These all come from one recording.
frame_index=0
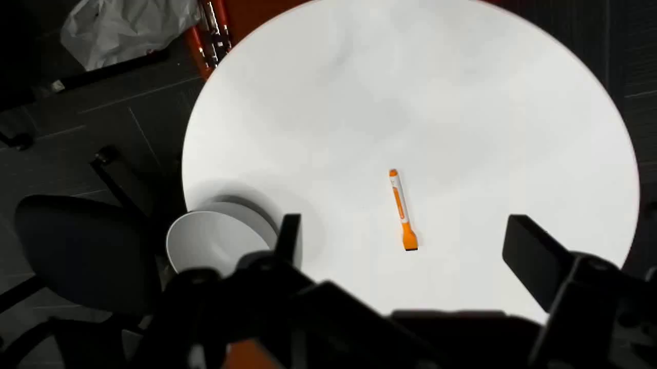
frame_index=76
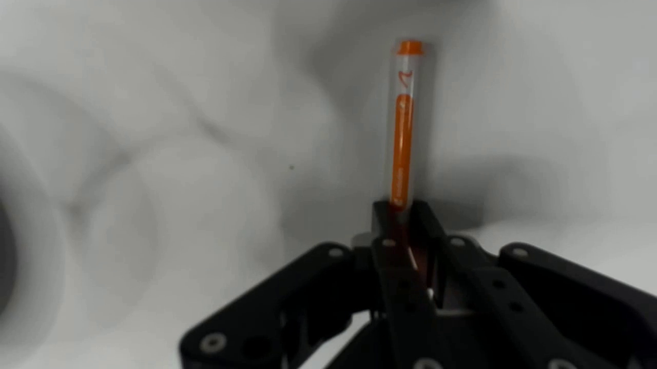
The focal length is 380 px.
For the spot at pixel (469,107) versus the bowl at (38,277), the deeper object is the bowl at (38,277).
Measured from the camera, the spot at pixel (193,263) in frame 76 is 192 millimeters away.
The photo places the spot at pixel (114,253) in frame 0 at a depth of 1194 millimeters.
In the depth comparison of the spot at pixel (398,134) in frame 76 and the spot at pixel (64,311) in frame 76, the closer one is the spot at pixel (398,134) in frame 76.
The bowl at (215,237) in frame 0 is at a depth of 608 millimeters.
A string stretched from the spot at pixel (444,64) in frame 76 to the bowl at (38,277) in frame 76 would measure 222 millimeters.
